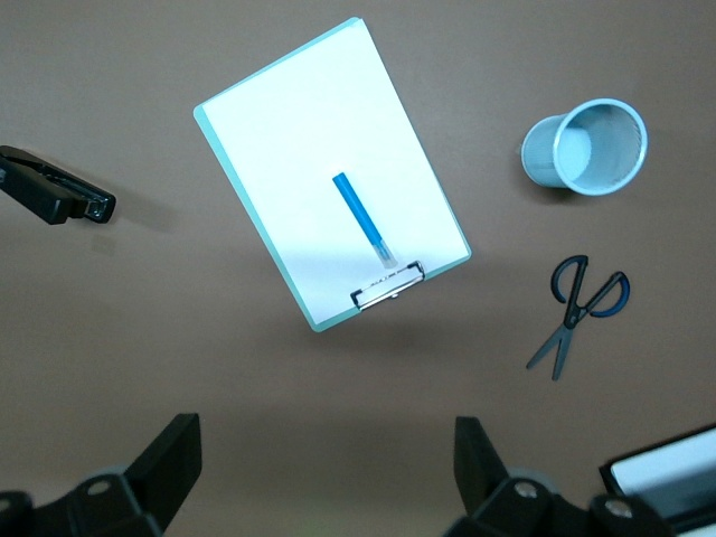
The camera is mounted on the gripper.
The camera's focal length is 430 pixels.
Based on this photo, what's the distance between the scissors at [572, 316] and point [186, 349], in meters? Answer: The scissors at [572, 316] and point [186, 349] sit about 0.496m from each other.
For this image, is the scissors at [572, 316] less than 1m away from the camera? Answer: yes
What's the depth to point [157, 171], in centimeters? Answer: The estimated depth of point [157, 171] from the camera is 52.4cm.
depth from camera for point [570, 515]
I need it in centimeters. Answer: The camera sees point [570, 515] at a depth of 10.2cm.
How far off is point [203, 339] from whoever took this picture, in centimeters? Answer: The estimated depth of point [203, 339] from the camera is 56.3cm.
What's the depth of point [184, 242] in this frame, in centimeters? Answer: Point [184, 242] lies at roughly 54.0cm from the camera.
